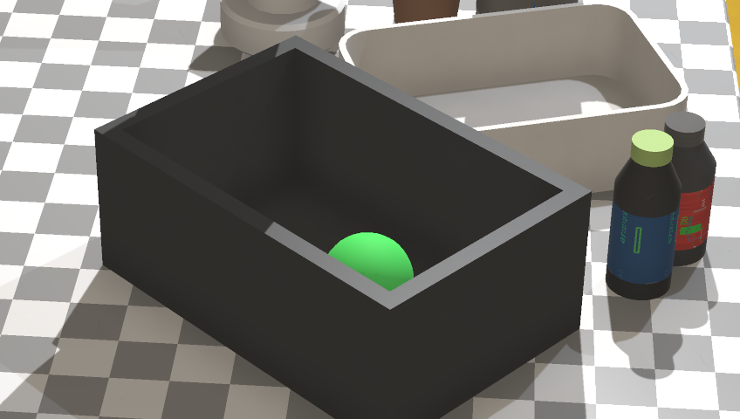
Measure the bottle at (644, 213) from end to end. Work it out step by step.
Real size ≈ 13.1 cm
Endpoints: (635, 299), (654, 130)
Size in the image = √((654 − 635)² + (299 − 130)²) = 170 px
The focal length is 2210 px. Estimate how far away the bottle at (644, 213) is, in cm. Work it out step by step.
Depth = focal length × real size / size in the image = 2210 × 13.1 / 170 = 170.3 cm
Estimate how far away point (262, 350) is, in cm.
155.2
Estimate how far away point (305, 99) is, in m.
1.715
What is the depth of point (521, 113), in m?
1.848
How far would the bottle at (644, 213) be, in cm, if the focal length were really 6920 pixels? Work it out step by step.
Depth = focal length × real size / size in the image = 6920 × 13.1 / 170 = 533.2 cm
